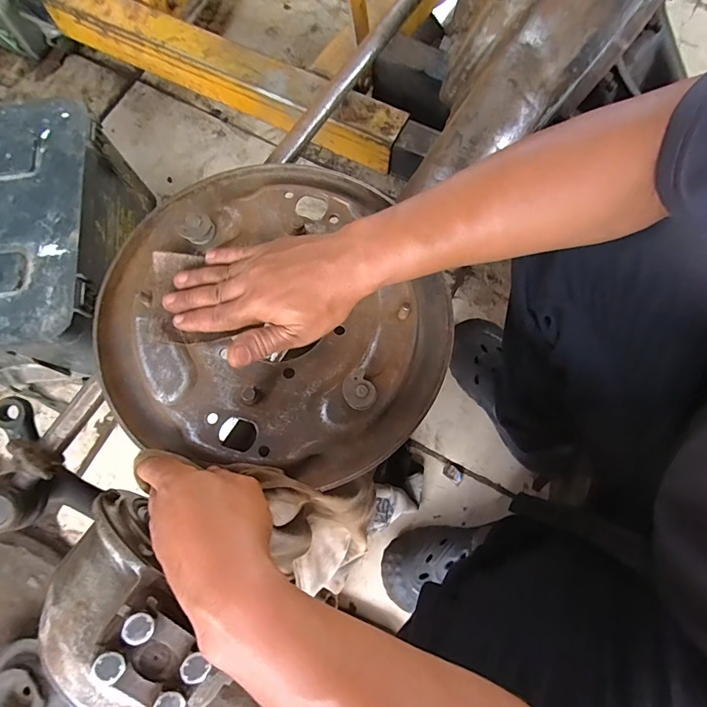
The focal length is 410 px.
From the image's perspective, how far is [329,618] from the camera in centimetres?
22.0

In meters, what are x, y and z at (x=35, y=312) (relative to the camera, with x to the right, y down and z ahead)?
(-0.398, -0.052, 0.515)

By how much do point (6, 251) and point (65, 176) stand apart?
0.414 ft

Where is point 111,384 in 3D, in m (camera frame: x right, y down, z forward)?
(-0.201, 0.025, 0.343)

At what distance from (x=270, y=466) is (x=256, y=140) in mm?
727

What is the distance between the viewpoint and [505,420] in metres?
0.563

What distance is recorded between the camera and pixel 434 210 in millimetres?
289

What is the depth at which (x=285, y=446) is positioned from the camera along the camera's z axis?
33.2 centimetres

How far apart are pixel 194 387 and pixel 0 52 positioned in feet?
3.305

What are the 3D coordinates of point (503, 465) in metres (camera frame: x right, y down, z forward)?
(0.246, 0.183, 0.673)

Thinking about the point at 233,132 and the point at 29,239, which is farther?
the point at 233,132

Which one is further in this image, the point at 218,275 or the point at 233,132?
the point at 233,132

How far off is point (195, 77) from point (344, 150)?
11.35 inches

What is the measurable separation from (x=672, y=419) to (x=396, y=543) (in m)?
0.409

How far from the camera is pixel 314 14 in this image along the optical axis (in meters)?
0.910

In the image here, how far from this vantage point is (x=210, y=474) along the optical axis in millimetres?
270

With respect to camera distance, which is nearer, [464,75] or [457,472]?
[464,75]

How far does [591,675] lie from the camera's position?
29.3cm

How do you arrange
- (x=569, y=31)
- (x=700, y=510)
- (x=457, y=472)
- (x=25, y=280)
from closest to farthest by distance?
1. (x=700, y=510)
2. (x=569, y=31)
3. (x=25, y=280)
4. (x=457, y=472)

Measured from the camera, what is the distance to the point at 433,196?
0.295 metres

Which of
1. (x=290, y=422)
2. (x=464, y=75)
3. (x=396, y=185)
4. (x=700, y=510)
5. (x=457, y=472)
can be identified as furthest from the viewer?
(x=396, y=185)

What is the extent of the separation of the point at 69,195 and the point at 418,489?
2.149ft

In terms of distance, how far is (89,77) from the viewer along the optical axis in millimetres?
842
